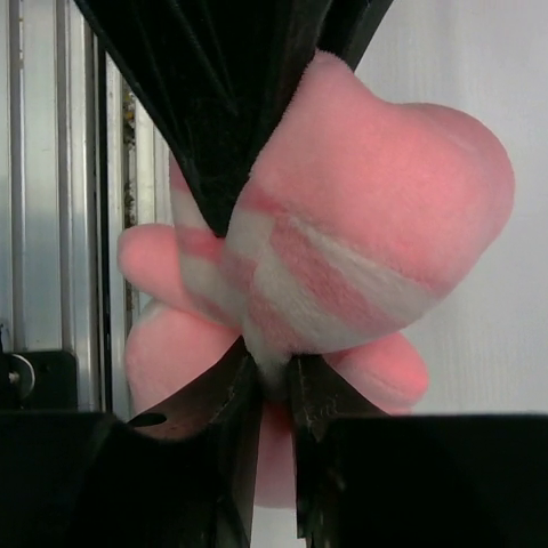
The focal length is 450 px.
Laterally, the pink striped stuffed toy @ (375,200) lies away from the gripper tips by 2.3 centimetres to the right.
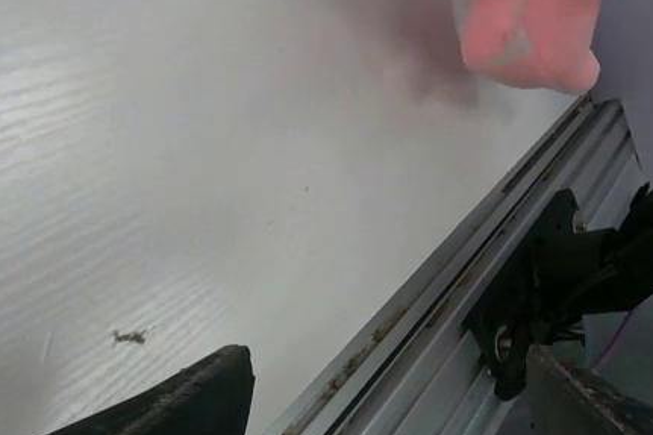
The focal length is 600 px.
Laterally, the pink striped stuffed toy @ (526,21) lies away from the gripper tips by 6.8 centimetres to the right.
